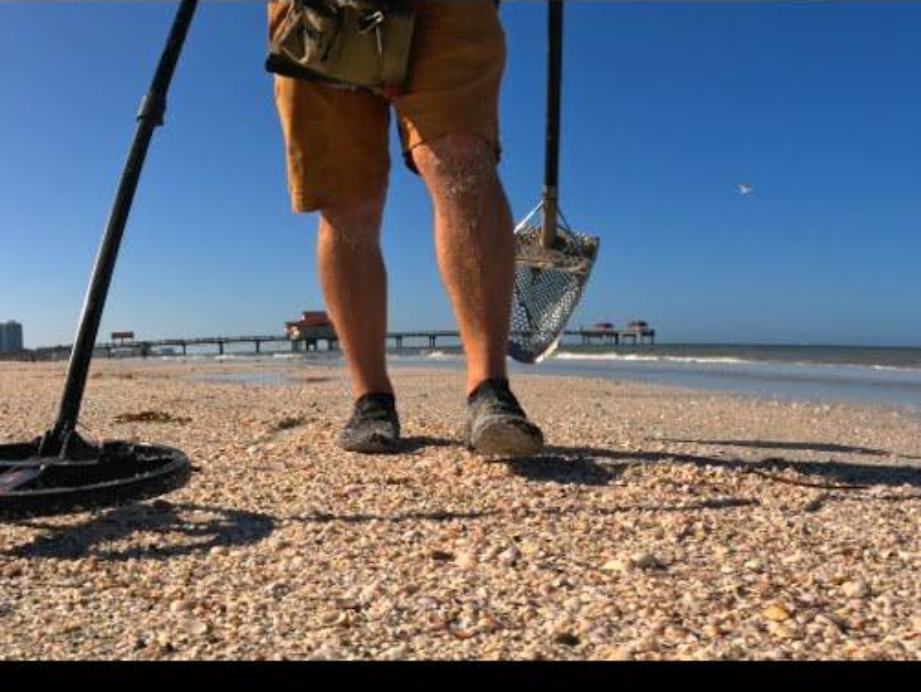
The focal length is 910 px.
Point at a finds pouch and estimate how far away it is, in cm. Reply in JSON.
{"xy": [343, 43], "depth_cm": 144.3}
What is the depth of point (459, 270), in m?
1.40
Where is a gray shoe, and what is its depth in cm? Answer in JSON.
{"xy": [499, 423], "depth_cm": 128.7}
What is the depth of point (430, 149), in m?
1.43
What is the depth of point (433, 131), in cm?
141.6
